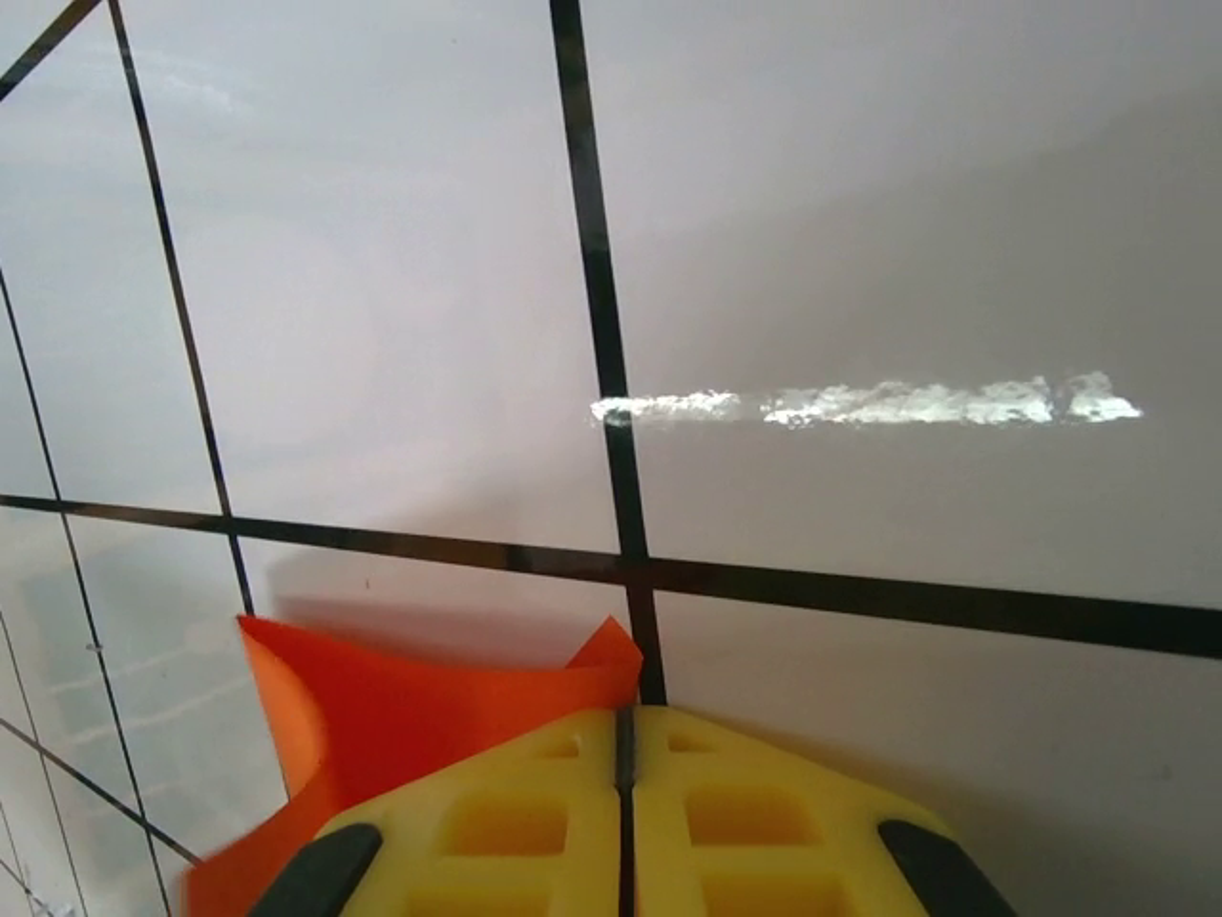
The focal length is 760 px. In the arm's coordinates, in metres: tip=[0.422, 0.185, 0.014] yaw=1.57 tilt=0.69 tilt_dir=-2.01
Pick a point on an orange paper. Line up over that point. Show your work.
Orange paper: at (367, 721)
Where the gripper would land: (635, 738)
Error right in the picture ≈ -0.044 m
Error up in the picture ≈ -0.008 m, after correcting for the viewing angle (in raw pixels, the point is above the landing spot)
Picture right, in the arm's axes = (cos(yaw), sin(yaw)) = (cos(1.57), sin(1.57)) = (0.001, 1.000)
Picture up, in the arm's axes = (-sin(yaw), cos(yaw)) = (-1.000, 0.001)
Move = error right × picture right + error up × picture up = -0.044 × (0.001, 1.000) + (-0.008) × (-1.000, 0.001) = (0.008, -0.044) m
Target = tip + move = (0.422, 0.185) + (0.008, -0.044) = (0.430, 0.141) m
Length of the move = √(0.008² + (-0.044)²) = 0.045 m
Lined up already (within 0.02 m)? 0.045 ≥ 0.02, so no
